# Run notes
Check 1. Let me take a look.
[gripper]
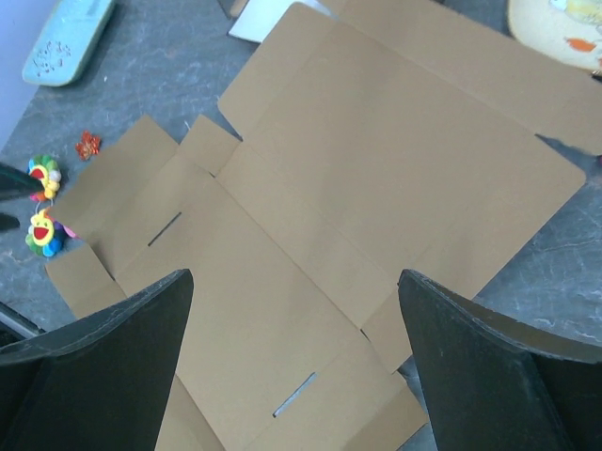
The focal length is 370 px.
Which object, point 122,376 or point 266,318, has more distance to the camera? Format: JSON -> {"estimate": "point 266,318"}
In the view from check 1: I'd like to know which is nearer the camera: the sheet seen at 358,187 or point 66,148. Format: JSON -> {"estimate": "sheet seen at 358,187"}
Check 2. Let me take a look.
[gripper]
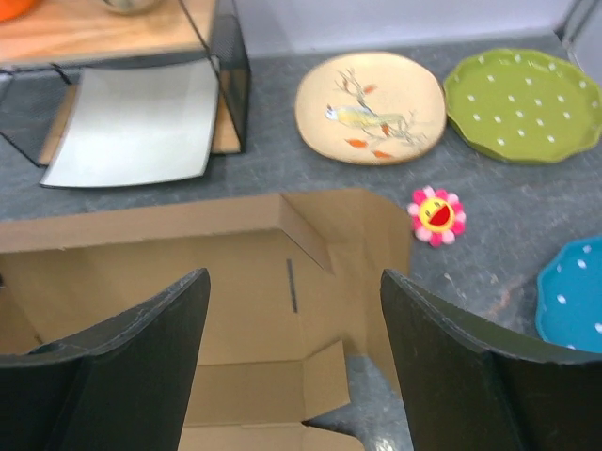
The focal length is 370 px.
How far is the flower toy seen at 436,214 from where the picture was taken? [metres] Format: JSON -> {"estimate_m": 0.407}
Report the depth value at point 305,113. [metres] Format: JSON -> {"estimate_m": 0.490}
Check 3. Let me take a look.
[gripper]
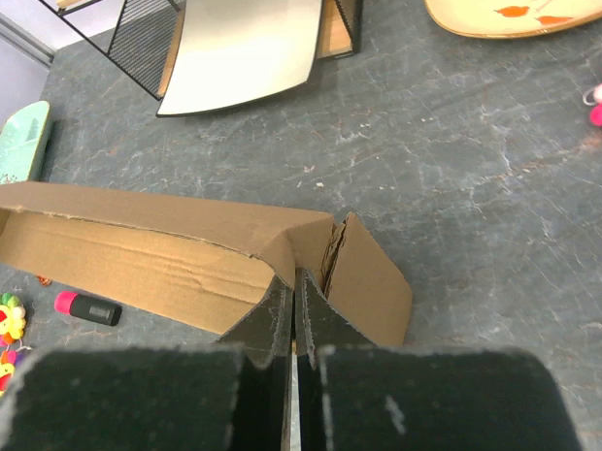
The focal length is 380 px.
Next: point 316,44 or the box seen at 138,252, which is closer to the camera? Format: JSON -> {"estimate": "box seen at 138,252"}
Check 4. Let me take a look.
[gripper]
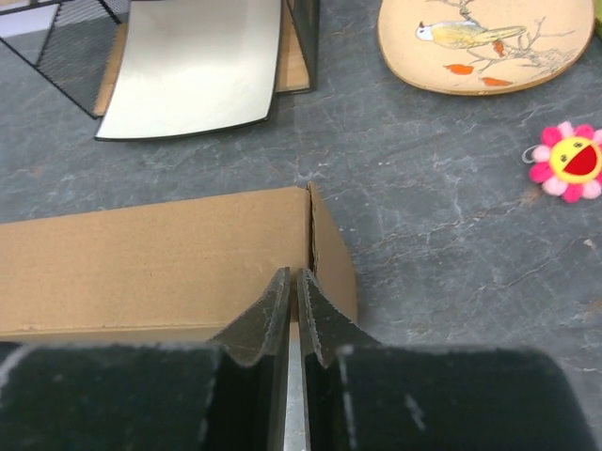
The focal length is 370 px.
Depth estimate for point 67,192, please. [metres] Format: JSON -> {"estimate_m": 0.454}
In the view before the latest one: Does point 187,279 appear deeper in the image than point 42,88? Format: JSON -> {"estimate": false}
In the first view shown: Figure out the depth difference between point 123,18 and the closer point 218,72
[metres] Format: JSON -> {"estimate_m": 0.109}
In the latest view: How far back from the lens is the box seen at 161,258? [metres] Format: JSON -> {"estimate_m": 0.169}
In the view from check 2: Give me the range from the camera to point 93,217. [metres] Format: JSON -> {"estimate_m": 0.263}
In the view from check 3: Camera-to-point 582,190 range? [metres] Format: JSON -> {"estimate_m": 0.285}
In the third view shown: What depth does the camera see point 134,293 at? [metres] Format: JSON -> {"estimate_m": 0.220}
